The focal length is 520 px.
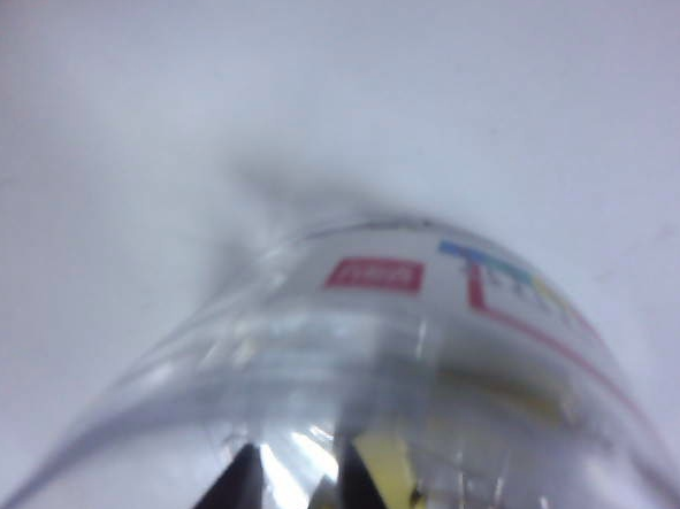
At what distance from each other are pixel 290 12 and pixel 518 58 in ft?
0.141

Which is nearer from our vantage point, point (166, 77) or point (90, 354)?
point (166, 77)

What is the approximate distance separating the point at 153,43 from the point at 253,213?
39 mm

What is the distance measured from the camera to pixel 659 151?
0.092 m

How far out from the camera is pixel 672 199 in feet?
0.307

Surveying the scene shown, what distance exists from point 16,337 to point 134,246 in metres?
0.044

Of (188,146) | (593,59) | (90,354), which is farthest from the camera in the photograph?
(90,354)

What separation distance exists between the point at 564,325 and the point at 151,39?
4.20 inches

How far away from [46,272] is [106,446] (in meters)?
0.053

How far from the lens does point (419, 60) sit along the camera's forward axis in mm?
96

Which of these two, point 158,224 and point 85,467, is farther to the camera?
point 85,467

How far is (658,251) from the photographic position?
97 mm

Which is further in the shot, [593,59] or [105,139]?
[105,139]

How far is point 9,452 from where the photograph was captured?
148 millimetres

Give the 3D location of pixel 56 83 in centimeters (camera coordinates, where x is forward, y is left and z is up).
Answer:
(11.3, 6.0, 3.7)

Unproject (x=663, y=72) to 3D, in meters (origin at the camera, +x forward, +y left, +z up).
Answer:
(0.088, -0.056, 0.031)

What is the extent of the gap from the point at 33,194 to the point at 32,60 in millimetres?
30

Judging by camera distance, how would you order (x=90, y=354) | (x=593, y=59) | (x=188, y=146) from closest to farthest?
(x=593, y=59) → (x=188, y=146) → (x=90, y=354)

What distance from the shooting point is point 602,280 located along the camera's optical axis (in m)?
0.100

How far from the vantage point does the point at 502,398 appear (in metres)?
0.117

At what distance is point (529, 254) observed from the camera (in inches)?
4.01

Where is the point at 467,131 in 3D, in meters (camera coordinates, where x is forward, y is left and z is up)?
(0.098, -0.024, 0.023)

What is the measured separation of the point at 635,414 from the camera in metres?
0.118
